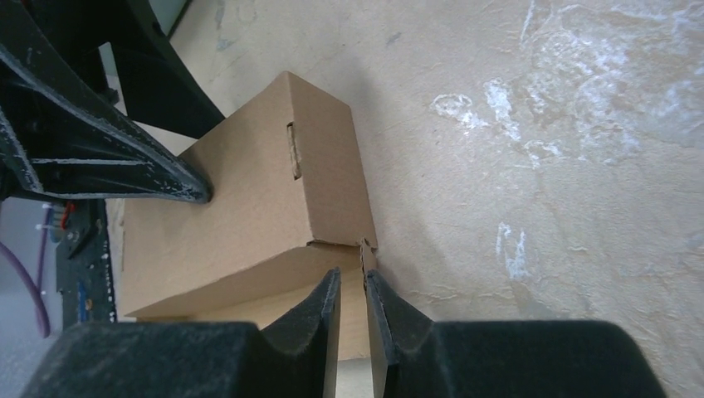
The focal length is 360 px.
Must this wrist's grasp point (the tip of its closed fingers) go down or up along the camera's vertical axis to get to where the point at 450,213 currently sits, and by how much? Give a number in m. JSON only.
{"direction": "up", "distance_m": 0.022}

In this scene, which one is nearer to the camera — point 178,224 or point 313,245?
point 313,245

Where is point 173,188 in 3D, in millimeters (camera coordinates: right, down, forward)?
(-101, -8, 195)

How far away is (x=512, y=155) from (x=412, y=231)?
0.194 feet

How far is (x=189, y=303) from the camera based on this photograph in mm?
222

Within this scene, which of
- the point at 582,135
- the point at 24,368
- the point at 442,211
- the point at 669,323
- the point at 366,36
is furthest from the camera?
the point at 24,368

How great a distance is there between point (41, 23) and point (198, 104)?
0.077 m

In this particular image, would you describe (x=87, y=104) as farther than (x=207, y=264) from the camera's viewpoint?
No

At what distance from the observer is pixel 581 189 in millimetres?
142

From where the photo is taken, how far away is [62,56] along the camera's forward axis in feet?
0.579

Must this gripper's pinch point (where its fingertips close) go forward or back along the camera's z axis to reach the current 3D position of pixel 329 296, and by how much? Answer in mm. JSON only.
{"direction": "back", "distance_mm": 40}

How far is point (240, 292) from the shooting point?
0.211 meters

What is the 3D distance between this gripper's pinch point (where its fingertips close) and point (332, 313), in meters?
0.050

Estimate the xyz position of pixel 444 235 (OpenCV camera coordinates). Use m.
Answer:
(0.041, 0.015, 0.172)

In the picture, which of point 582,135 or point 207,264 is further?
point 207,264

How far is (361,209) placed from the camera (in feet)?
0.630

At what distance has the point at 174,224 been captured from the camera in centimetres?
21.8

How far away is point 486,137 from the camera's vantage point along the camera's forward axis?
169mm

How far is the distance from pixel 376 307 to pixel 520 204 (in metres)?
0.090

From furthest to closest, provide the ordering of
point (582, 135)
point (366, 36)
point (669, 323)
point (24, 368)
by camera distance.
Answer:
point (24, 368) > point (366, 36) > point (582, 135) > point (669, 323)

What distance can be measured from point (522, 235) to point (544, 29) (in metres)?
0.094

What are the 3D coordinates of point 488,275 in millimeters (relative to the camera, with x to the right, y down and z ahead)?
(57, 31, 157)

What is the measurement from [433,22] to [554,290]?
14.9 centimetres

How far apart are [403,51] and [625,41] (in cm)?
10.5

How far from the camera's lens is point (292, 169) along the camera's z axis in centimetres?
16.7

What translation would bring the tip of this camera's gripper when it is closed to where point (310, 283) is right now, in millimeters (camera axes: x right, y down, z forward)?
(-26, 20, 61)

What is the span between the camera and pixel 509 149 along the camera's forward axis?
16.2 centimetres
